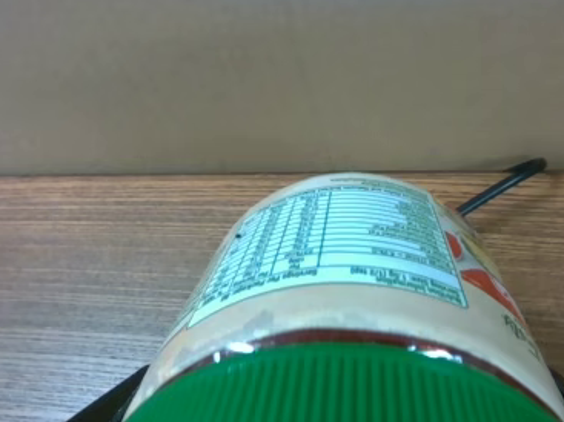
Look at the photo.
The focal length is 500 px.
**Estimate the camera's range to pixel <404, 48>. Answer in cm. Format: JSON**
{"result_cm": 19.8}

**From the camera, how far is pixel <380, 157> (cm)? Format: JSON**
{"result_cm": 25.9}

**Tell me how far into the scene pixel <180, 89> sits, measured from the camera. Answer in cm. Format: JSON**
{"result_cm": 24.9}

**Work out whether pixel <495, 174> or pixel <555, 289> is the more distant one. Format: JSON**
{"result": "pixel <495, 174>"}

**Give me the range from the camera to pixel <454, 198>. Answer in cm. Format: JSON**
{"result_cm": 24.6}

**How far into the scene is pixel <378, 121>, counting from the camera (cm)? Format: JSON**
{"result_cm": 23.7}

